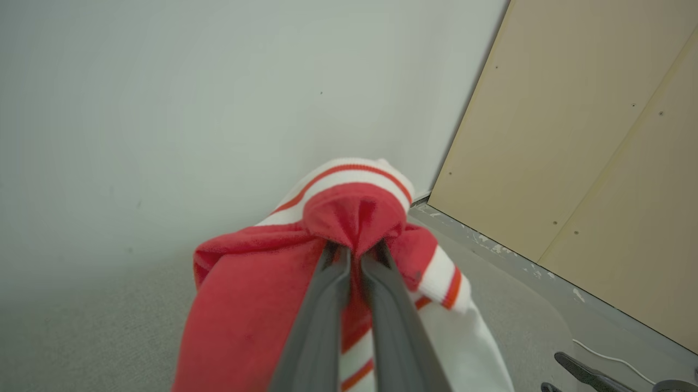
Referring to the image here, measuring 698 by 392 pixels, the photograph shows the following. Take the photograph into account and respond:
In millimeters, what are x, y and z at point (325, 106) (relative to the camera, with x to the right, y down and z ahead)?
(-55, -206, 669)

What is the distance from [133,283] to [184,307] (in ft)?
0.285

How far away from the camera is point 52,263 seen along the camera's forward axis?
381mm

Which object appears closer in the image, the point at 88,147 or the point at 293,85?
the point at 88,147

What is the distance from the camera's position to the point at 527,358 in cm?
33.9

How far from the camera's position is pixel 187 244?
0.547 meters

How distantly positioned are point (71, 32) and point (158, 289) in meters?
0.325

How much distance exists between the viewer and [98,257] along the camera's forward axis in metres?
0.430

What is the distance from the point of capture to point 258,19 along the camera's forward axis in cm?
45.5

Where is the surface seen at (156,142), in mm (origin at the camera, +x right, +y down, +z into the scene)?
(-308, -75, 423)

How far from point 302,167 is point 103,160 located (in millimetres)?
400

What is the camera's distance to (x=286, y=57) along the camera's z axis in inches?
20.82

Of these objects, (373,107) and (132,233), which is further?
(373,107)

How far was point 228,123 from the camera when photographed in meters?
0.500

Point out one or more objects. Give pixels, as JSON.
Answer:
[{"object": "garment", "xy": [245, 305]}, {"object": "beige board", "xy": [588, 135]}]

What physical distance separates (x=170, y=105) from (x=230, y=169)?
165 mm

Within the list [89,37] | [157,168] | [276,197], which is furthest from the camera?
[276,197]

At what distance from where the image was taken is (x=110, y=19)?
0.318 m
